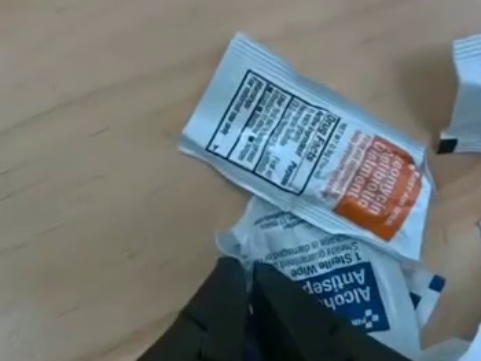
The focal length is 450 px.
The width across the orange-printed sachet at column 309, row 154 works out to 2.8 centimeters.
At full length, the orange-printed sachet at column 309, row 154 measures close to 5.9 centimeters.
The 3D distance between the alcohol wipe sachet at column 340, row 282 and the orange-printed sachet at column 309, row 154 comes to 3.1 centimeters.
